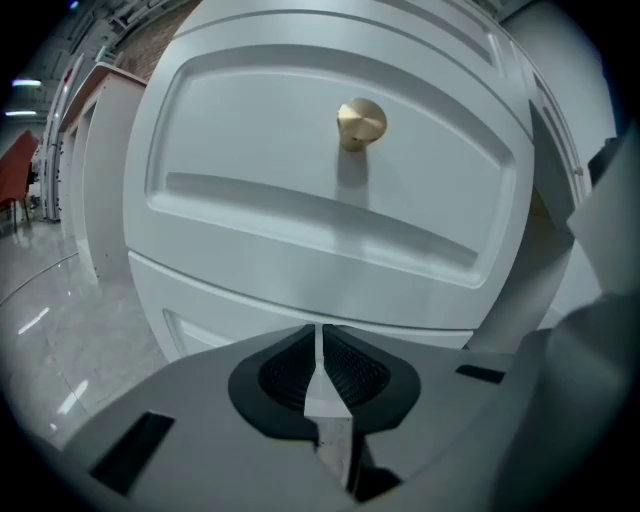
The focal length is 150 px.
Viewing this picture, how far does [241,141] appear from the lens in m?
0.07

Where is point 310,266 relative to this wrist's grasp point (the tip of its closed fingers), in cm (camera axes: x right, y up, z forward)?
(-1.3, 4.7, -1.9)

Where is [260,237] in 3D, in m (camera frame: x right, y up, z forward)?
(-0.034, 0.011, 0.085)

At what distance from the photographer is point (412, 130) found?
0.06 m

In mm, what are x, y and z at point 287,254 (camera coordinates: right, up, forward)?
(-19, 1, 88)

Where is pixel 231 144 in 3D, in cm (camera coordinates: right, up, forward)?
(-4.9, 6.2, 6.6)

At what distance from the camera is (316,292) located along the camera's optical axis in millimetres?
98

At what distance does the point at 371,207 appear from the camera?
0.08m

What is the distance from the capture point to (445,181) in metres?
0.07

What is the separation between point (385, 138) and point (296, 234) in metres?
0.07

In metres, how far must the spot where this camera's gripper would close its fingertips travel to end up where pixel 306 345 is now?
0.02

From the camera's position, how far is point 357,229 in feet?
0.28

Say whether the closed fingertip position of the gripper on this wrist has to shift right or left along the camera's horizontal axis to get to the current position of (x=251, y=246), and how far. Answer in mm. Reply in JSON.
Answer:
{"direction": "left", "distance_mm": 49}

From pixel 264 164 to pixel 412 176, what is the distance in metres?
0.08

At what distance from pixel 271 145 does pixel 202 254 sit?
3.21 inches

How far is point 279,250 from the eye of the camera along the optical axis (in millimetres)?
87

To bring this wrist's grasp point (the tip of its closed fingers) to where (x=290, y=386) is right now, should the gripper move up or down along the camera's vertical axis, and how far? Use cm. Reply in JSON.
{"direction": "down", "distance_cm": 2.3}

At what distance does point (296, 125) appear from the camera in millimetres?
63

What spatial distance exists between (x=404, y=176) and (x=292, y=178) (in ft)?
0.20

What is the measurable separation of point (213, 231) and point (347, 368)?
11.8cm

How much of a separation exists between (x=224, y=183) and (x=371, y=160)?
0.08 metres

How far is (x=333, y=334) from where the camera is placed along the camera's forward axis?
0.09 m
